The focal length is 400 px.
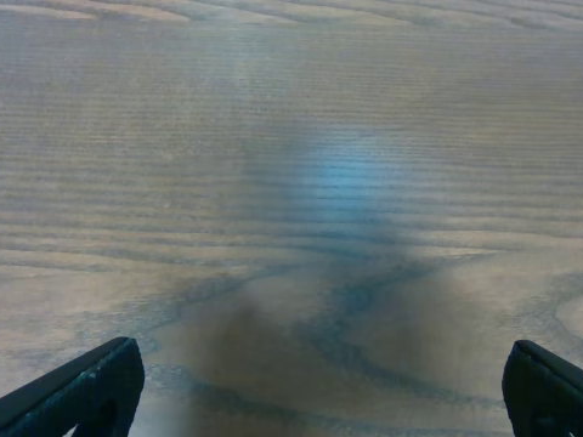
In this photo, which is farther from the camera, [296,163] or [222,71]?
[222,71]

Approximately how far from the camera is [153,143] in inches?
9.08

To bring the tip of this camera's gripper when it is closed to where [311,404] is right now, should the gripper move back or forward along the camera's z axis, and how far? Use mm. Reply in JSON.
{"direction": "forward", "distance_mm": 77}

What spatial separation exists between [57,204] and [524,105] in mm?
288

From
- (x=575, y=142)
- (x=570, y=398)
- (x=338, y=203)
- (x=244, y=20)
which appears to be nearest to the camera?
(x=570, y=398)

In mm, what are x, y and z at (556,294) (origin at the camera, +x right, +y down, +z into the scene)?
(139, 40, 195)

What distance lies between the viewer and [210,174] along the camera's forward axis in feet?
0.730

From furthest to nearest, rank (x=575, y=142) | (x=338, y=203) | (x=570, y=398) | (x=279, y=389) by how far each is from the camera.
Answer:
(x=575, y=142) > (x=338, y=203) > (x=279, y=389) > (x=570, y=398)

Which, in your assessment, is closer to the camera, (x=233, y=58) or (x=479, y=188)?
(x=479, y=188)

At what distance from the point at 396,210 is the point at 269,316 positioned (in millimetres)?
89

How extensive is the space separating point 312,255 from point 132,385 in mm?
119

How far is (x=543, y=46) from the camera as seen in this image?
279mm

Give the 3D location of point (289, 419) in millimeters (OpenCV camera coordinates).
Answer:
(-1, 86, 169)

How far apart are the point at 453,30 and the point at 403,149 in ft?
0.400

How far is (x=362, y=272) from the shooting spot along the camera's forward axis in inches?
7.82

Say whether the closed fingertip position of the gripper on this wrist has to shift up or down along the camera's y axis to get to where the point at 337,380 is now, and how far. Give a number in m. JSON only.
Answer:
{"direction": "down", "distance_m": 0.039}

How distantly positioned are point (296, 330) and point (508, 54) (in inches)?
9.79

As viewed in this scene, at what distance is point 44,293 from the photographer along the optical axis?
0.628ft

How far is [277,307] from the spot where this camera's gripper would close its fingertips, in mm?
96

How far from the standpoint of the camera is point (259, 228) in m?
0.208

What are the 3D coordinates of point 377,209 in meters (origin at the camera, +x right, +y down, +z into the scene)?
(0.047, -0.005, 0.215)

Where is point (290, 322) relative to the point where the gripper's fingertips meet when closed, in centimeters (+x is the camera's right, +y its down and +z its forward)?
(-0.6, 1.5, 9.2)

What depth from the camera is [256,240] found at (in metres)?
0.205

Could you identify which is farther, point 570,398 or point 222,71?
point 222,71

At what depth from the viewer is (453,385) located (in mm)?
175

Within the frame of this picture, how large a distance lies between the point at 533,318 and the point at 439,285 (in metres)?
0.050

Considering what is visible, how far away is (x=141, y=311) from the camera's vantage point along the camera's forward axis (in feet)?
0.618
